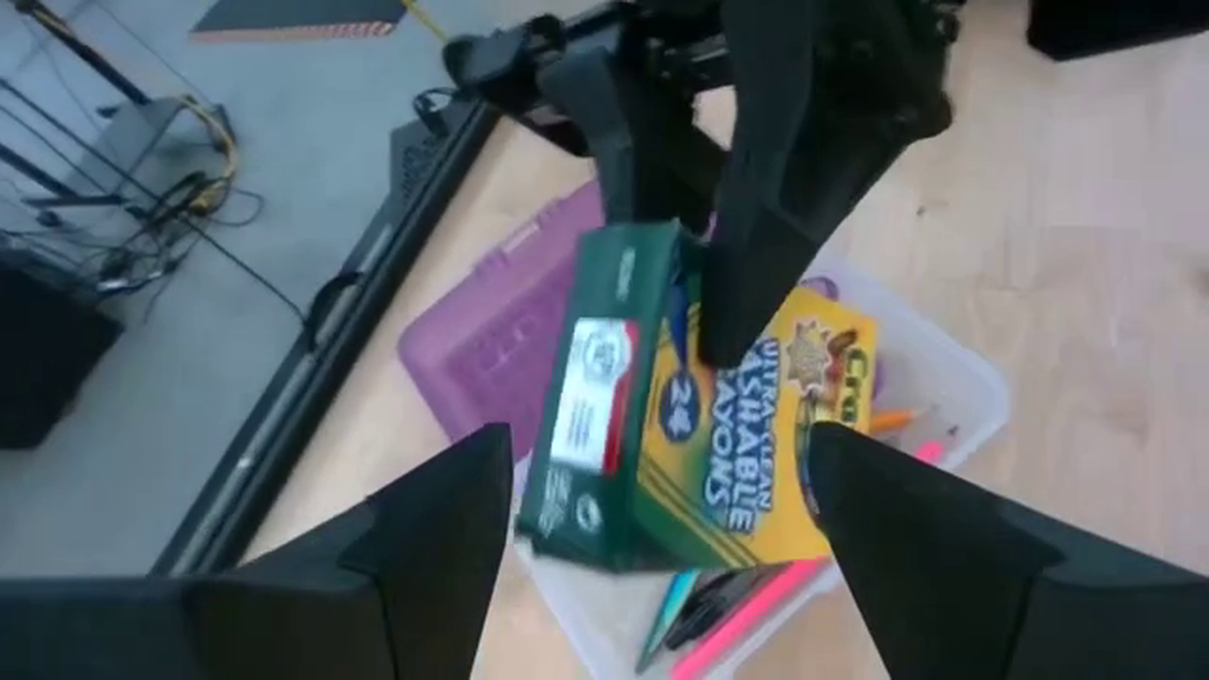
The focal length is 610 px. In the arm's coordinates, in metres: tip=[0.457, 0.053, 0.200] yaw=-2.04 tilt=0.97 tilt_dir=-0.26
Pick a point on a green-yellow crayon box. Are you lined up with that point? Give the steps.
Green-yellow crayon box: pixel (665, 488)
Where the gripper would land if it went straight down: (687, 492)
Gap right in the image ≈ -0.004 m
Gap up in the image ≈ 0.000 m
Image right, in the arm's axes = (cos(yaw), sin(yaw)) = (cos(-2.04), sin(-2.04)) = (-0.452, -0.892)
Image up, in the arm's axes = (-sin(yaw), cos(yaw)) = (0.892, -0.452)
Move = gap right × image right + gap up × image up = -0.004 × (-0.452, -0.892) + 0.000 × (0.892, -0.452) = (0.002, 0.004) m
New position = tip + move = (0.457, 0.053) + (0.002, 0.004) = (0.459, 0.057) m
Distance to move = √(0.002² + 0.004²) = 0.004 m
Lined up (within 0.02 m)? 0.004 < 0.02, so yes
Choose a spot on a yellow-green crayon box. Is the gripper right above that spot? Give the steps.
Yellow-green crayon box: pixel (720, 499)
Where the gripper would land if it went straight down: (687, 492)
Gap right in the image ≈ 0.004 m
Gap up in the image ≈ 0.002 m
Image right, in the arm's axes = (cos(yaw), sin(yaw)) = (cos(-2.04), sin(-2.04)) = (-0.452, -0.892)
Image up, in the arm's axes = (-sin(yaw), cos(yaw)) = (0.892, -0.452)
Move = gap right × image right + gap up × image up = 0.004 × (-0.452, -0.892) + 0.002 × (0.892, -0.452) = (0.000, -0.004) m
New position = tip + move = (0.457, 0.053) + (0.000, -0.004) = (0.457, 0.049) m
Distance to move = √(0.000² + (-0.004)²) = 0.004 m
Lined up (within 0.02 m)? 0.004 < 0.02, so yes
